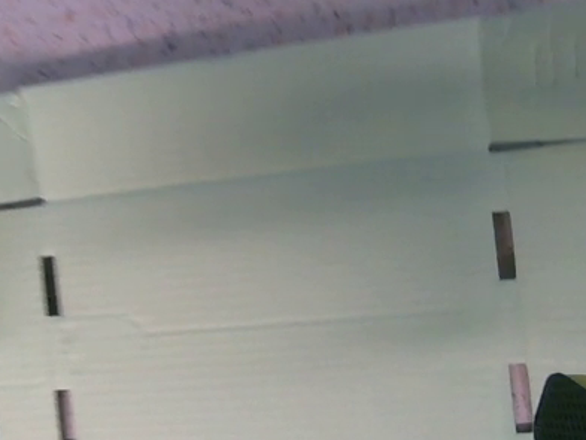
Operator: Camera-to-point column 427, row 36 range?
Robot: 167 millimeters.
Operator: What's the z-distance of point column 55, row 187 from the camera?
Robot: 190 millimeters.
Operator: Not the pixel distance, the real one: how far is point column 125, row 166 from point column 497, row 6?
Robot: 133 millimeters.
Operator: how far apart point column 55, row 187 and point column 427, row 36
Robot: 127 millimeters.
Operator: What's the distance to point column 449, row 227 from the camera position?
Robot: 181 millimeters.
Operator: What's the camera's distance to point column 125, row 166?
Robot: 187 millimeters.
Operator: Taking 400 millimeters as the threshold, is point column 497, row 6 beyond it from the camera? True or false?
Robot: False.
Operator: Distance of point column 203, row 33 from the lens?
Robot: 206 millimeters.
